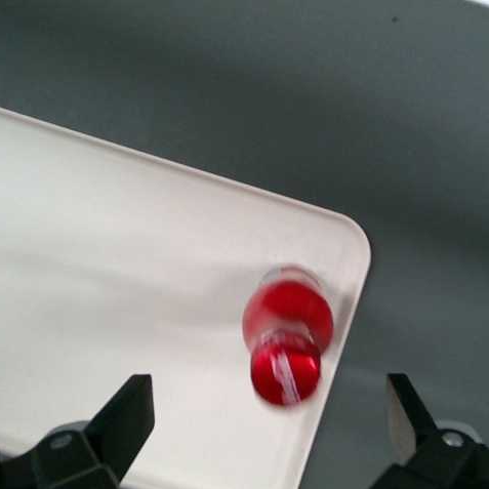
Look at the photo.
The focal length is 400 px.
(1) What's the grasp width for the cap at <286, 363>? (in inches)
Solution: About 1.2 in
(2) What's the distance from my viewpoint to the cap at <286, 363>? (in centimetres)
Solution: About 16.7 cm
